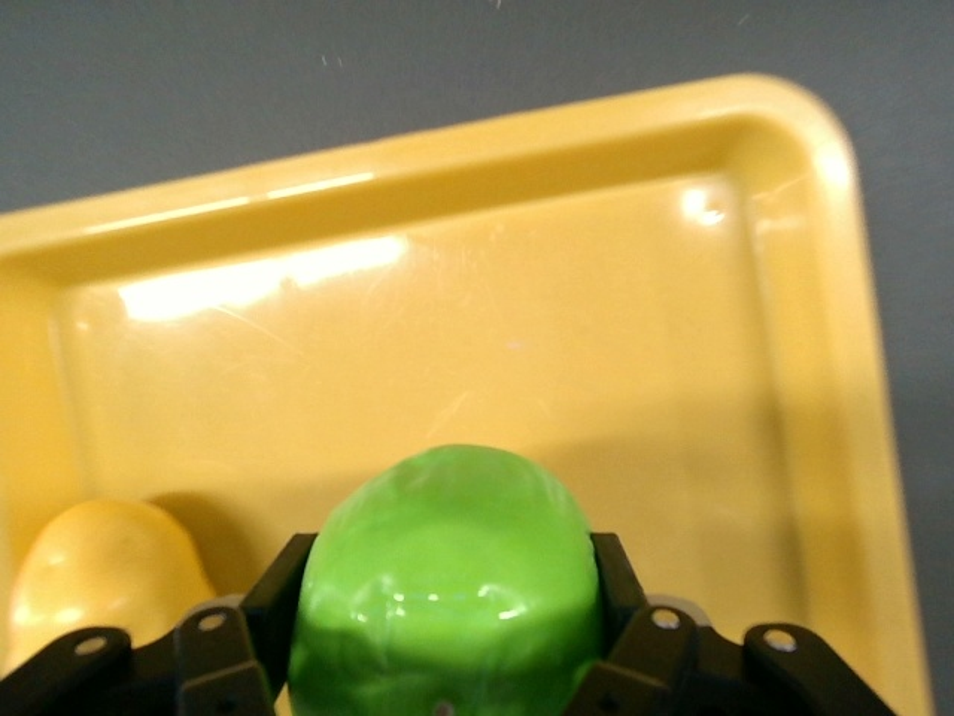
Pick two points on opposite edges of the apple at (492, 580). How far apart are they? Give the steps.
Physical size: about 6.6 cm
Opposite edges: (303, 580), (596, 580)
Apparent size = 596 - 303 = 293 px
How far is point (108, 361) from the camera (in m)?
0.236
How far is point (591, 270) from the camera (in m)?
0.225
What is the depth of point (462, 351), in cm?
22.9
